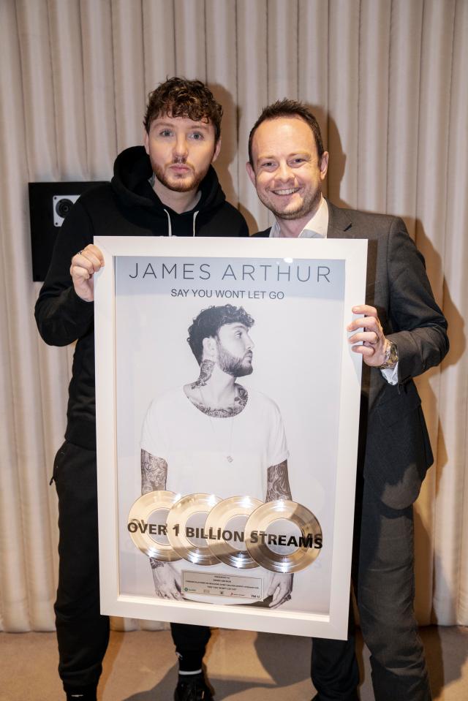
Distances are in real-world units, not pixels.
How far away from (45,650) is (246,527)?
128 cm

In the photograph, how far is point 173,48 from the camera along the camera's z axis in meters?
1.96

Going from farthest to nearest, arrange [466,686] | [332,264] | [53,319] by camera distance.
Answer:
[466,686]
[53,319]
[332,264]

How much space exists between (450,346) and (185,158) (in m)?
1.21

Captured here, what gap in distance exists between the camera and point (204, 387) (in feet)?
4.33

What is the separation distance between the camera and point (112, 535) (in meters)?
1.39

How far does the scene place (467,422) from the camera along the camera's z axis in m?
2.19

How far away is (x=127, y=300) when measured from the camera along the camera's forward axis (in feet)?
4.31

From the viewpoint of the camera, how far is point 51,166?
201 cm

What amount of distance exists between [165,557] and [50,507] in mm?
995

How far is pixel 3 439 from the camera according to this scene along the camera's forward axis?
2.15 meters

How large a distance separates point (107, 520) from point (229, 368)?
47 cm

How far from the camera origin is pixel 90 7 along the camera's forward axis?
6.34 ft

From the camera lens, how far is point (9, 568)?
7.32 ft

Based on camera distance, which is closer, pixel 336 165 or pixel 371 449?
pixel 371 449

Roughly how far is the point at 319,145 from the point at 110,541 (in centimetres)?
110

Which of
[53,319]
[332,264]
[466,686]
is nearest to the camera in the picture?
[332,264]

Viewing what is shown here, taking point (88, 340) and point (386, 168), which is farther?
point (386, 168)

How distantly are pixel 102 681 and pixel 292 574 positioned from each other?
105cm

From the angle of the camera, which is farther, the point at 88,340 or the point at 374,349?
the point at 88,340

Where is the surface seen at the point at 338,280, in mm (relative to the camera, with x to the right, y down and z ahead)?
(218, -147, 1229)

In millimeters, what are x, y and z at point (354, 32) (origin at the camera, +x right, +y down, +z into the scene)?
(396, -1047, 1933)

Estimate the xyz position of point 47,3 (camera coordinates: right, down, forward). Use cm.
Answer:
(-62, -114, 193)
